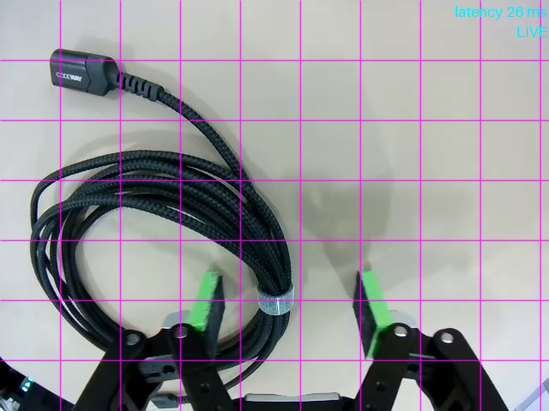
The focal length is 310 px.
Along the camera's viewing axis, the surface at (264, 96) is 4.6 inches out.
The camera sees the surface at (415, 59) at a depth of 4.2 inches.
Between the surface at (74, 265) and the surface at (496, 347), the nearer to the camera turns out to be the surface at (74, 265).
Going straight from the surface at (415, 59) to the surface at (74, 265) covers 7.7 inches.
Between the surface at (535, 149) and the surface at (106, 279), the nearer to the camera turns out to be the surface at (535, 149).
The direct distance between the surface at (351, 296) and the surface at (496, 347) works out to 5.3 inches.
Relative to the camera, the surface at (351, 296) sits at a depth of 6.0 inches.
